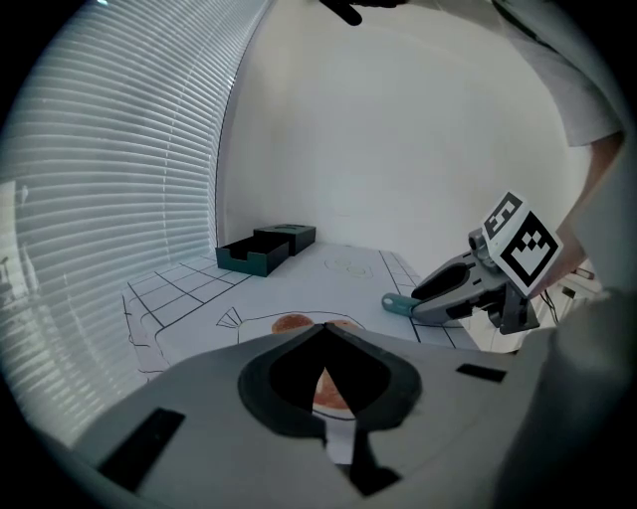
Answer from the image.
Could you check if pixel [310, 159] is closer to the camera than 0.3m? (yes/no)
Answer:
no
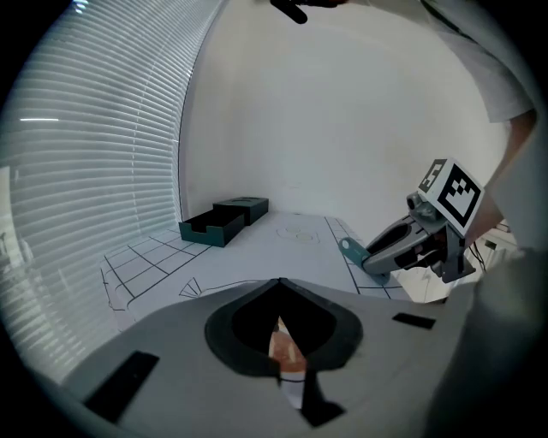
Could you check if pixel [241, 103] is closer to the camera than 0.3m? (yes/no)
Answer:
no
